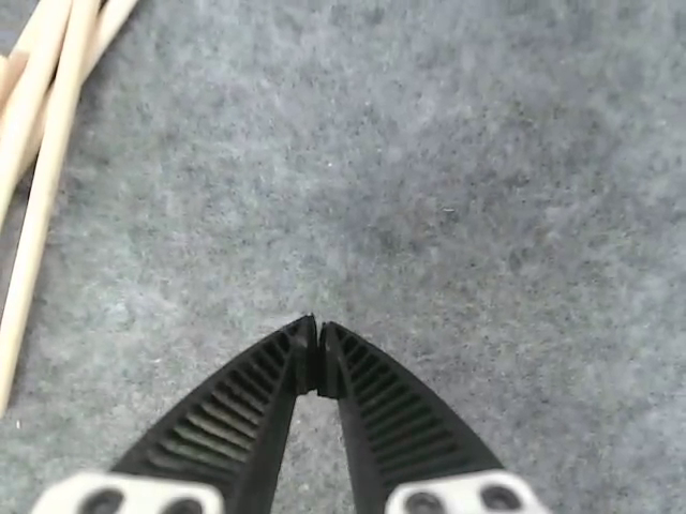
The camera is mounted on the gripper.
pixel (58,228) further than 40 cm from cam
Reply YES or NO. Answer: NO
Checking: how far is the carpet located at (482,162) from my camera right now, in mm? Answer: 143 mm
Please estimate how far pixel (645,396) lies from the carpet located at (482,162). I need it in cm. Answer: 8.9 cm
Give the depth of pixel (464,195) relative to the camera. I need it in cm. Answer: 14.4 cm
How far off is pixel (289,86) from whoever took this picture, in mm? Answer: 141 mm
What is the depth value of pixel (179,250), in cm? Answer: 14.6 cm
